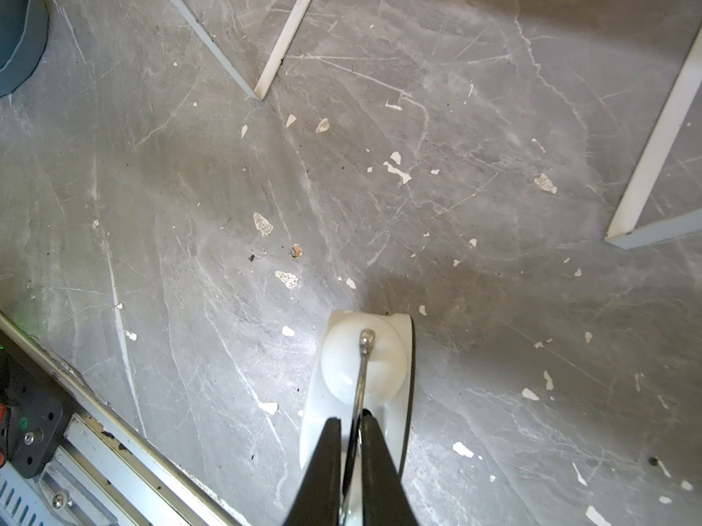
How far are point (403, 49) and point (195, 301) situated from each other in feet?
0.831

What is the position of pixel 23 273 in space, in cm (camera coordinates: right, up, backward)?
(-32.8, -1.0, -28.8)

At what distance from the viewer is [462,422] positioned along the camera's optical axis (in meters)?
0.194

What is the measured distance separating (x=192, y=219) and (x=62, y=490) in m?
0.241

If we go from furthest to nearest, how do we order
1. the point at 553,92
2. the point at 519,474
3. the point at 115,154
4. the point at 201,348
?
the point at 115,154 → the point at 201,348 → the point at 553,92 → the point at 519,474

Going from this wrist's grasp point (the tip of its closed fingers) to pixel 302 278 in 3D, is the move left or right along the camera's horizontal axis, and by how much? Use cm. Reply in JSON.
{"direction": "left", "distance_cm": 3.5}

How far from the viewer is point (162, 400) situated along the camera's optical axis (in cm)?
24.0

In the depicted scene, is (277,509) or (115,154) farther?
(115,154)

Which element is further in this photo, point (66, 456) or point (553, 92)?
point (66, 456)

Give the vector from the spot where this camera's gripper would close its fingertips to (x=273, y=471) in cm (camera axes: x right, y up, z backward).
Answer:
(-5.5, -9.1, -12.0)

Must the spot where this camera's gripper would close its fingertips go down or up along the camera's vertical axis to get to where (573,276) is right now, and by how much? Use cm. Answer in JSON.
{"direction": "up", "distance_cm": 4.3}

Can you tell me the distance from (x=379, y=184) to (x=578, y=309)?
0.494ft

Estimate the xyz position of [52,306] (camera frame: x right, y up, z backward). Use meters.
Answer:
(-0.286, -0.039, -0.276)

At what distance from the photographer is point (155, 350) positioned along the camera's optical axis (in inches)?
9.70

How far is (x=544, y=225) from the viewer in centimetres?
19.9

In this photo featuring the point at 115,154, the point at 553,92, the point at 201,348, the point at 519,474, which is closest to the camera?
the point at 519,474

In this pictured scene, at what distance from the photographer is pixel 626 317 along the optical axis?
184mm

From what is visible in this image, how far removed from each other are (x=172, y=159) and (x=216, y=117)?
54mm

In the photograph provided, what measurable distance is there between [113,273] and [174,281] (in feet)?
0.219

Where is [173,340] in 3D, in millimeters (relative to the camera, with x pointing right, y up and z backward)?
(-148, -61, -244)

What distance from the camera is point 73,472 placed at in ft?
0.808

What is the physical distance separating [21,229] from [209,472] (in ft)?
0.990

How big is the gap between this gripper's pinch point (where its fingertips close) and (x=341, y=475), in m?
0.017

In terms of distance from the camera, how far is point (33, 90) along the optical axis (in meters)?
0.317

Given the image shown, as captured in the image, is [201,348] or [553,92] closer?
[553,92]

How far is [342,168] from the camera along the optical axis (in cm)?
23.2

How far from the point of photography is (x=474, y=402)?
0.637ft
